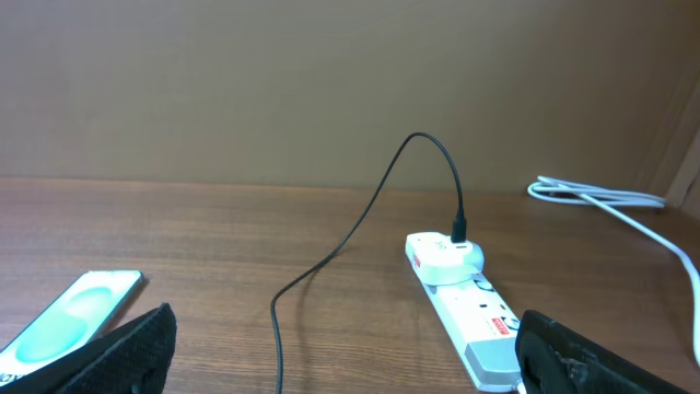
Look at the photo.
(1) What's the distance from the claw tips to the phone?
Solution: 363 mm
